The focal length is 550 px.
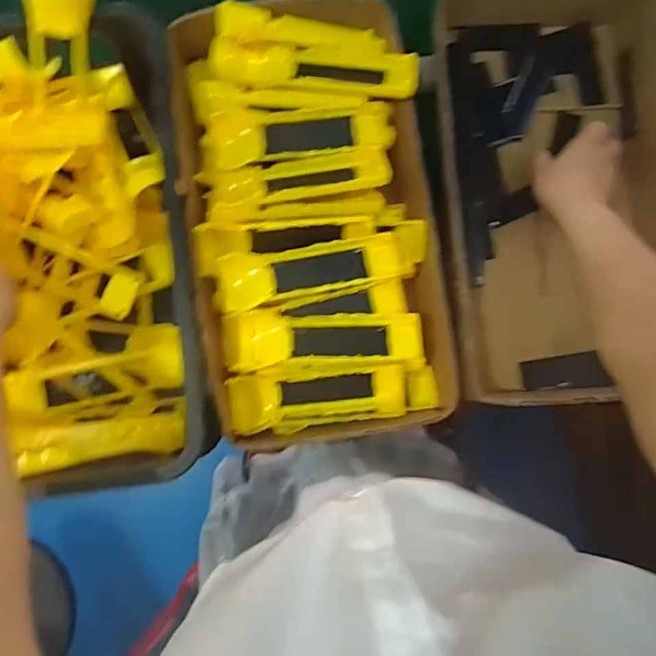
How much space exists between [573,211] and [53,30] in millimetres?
472

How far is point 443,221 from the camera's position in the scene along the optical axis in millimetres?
537

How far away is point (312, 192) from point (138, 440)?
0.916ft

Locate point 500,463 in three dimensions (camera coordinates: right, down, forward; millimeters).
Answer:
(326, 257, 1060)

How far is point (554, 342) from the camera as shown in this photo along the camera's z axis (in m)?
0.580

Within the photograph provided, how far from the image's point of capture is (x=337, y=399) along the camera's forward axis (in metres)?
0.535

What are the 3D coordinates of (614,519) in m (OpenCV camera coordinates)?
(0.423, 0.283, 0.835)

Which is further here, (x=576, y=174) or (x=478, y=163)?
(x=478, y=163)

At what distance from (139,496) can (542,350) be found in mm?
985

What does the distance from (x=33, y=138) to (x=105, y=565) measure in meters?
1.040

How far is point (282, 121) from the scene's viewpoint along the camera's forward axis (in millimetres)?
534

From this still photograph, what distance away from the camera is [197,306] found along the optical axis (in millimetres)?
505

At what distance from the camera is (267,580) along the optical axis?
0.292 metres

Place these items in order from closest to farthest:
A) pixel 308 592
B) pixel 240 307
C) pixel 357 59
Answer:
1. pixel 308 592
2. pixel 240 307
3. pixel 357 59

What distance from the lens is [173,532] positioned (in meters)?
1.237

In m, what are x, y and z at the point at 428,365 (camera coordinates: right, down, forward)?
(0.102, 0.038, 0.569)

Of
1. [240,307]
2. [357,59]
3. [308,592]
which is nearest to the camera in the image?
[308,592]

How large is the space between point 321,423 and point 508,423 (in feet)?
2.080

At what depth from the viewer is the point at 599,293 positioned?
1.428 feet

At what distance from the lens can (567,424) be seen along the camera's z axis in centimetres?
93.4

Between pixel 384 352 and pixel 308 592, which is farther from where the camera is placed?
pixel 384 352

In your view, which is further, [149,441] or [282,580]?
[149,441]

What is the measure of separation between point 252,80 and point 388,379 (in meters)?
0.325
